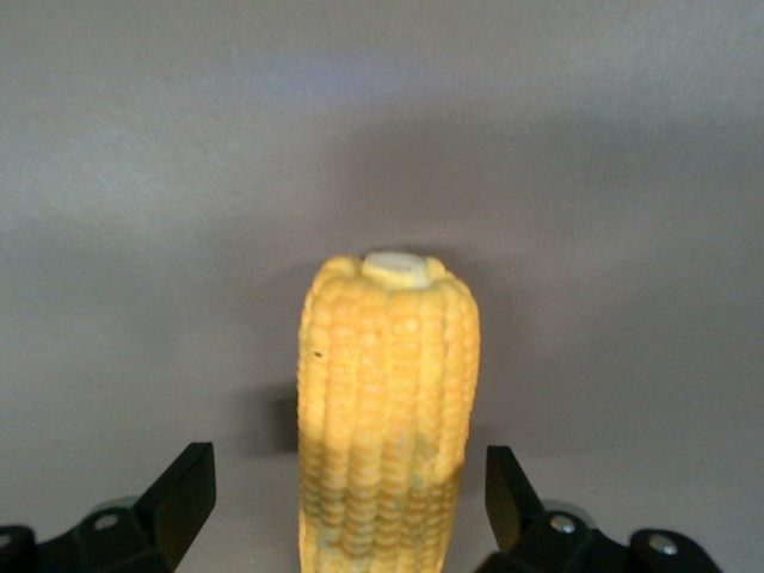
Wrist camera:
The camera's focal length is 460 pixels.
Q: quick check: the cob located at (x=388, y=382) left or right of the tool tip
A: Right.
